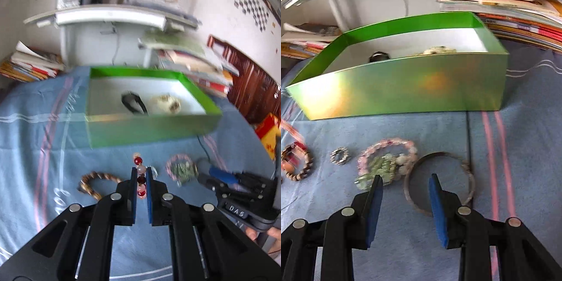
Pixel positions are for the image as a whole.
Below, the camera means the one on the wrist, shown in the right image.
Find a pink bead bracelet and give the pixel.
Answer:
(387,150)

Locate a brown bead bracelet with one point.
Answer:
[304, 167]

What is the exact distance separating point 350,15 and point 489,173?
0.661m

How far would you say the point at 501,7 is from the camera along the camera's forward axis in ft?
0.722

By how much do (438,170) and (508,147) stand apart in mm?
73

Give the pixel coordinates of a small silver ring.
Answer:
(339, 156)

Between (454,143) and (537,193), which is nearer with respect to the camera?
(537,193)

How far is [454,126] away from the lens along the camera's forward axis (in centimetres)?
18.0

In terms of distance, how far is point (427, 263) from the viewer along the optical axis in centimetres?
10.4

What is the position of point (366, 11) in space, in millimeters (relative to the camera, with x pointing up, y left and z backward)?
(460, 185, -451)

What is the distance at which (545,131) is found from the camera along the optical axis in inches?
6.07

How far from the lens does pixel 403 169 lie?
0.157 meters

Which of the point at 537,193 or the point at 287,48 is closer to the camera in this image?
the point at 537,193

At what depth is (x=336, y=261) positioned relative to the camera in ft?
0.144

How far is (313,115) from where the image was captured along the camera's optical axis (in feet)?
0.714

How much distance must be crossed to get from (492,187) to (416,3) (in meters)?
0.574

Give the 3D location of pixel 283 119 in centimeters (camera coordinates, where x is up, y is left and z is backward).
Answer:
(4.3, 28.1, -26.0)

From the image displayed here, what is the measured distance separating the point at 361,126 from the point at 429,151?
0.311 ft

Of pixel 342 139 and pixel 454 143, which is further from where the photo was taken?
pixel 342 139

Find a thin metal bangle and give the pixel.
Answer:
(466, 169)

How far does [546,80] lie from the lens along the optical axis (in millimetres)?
195
